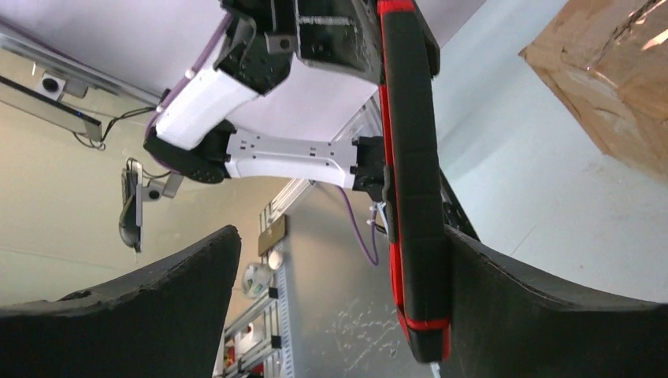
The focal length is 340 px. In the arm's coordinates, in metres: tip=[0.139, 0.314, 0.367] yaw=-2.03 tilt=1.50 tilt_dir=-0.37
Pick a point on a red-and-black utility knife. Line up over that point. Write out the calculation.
Red-and-black utility knife: at (411, 192)
Going straight down, the gripper lands at: (609, 328)
Gap right in the picture ~ 0.043 m, after correcting for the viewing angle (in raw pixels, the point is left of the landing spot)
Gap up in the picture ~ -0.002 m
Picture right, in the arm's axes = (cos(yaw), sin(yaw)) = (cos(-2.03), sin(-2.03)) = (-0.443, -0.896)
Picture up, in the arm's axes = (-sin(yaw), cos(yaw)) = (0.896, -0.443)
Move = gap right * picture right + gap up * picture up = 0.043 * (-0.443, -0.896) + (-0.002) * (0.896, -0.443) = (-0.021, -0.038) m
Target = tip + move = (0.139, 0.314) + (-0.021, -0.038) = (0.118, 0.276) m
Distance to move = sqrt((-0.021)**2 + (-0.038)**2) = 0.043 m
Lined up to begin with (within 0.02 m)? 0.043 >= 0.02, so no
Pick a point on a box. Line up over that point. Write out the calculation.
Box: at (597, 54)
Going straight down, the gripper lands at: (609, 328)
Gap right in the picture ~ 0.108 m, after correcting for the viewing angle (in raw pixels, the point is left of the landing spot)
Gap up in the picture ~ 0.135 m
Picture right, in the arm's axes = (cos(yaw), sin(yaw)) = (cos(-2.03), sin(-2.03)) = (-0.443, -0.896)
Picture up, in the arm's axes = (-sin(yaw), cos(yaw)) = (0.896, -0.443)
Move = gap right * picture right + gap up * picture up = 0.108 * (-0.443, -0.896) + 0.135 * (0.896, -0.443) = (0.073, -0.157) m
Target = tip + move = (0.139, 0.314) + (0.073, -0.157) = (0.212, 0.157) m
Distance to move = sqrt(0.073**2 + (-0.157)**2) = 0.173 m
Lined up to begin with (within 0.02 m)? 0.173 >= 0.02, so no
